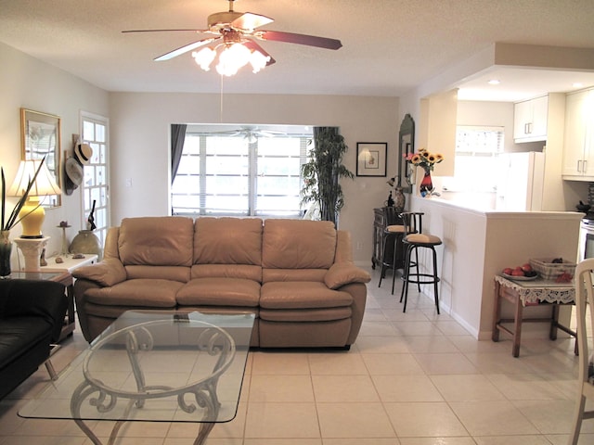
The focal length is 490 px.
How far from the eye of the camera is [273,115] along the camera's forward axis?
22.6ft

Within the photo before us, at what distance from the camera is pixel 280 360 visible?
3.58 m

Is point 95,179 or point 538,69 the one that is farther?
point 95,179

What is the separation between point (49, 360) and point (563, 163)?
239 inches

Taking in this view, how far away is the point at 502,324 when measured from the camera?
162 inches

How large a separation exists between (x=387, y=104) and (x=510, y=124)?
5.91ft

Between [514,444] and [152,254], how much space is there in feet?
10.1

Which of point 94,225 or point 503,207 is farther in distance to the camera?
point 503,207

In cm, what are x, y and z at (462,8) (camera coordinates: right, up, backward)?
(108, 140, -317)

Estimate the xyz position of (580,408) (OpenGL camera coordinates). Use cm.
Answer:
(141, -93, -242)

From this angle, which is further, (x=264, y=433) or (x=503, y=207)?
(x=503, y=207)

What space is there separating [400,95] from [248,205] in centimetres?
378

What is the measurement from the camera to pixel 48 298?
3.06 m

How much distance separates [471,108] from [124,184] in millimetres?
5084

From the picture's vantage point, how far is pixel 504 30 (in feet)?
11.9

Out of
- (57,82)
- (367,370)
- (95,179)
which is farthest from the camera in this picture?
(95,179)

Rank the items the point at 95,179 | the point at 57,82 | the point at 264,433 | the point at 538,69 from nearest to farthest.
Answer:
the point at 264,433 → the point at 538,69 → the point at 57,82 → the point at 95,179

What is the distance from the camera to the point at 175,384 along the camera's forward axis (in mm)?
2309

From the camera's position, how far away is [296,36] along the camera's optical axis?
2.82 m

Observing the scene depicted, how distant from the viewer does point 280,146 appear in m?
9.34

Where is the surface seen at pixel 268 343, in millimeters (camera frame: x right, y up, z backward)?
(-215, -919, -3682)

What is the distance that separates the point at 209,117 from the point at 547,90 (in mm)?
4382

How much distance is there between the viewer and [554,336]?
4.09 meters
